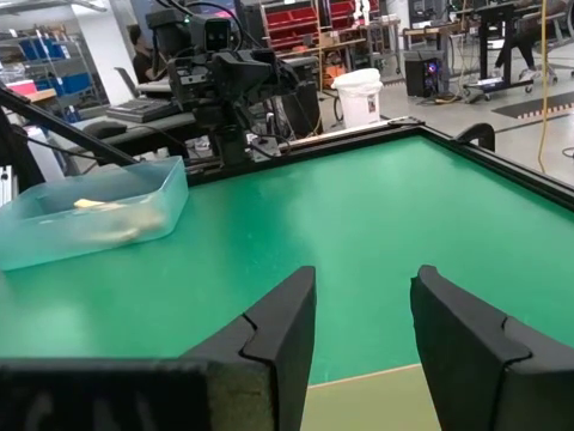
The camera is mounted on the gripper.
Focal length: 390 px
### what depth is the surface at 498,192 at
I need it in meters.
~0.483 metres

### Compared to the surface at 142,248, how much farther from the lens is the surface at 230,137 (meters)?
~0.182 metres

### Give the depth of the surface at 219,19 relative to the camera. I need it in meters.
~0.571 metres

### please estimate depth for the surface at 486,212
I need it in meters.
~0.444 metres

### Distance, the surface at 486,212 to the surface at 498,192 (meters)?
~0.061 metres

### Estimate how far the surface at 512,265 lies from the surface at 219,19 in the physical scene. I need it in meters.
~0.506 metres

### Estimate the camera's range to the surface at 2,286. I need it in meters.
~0.544 metres

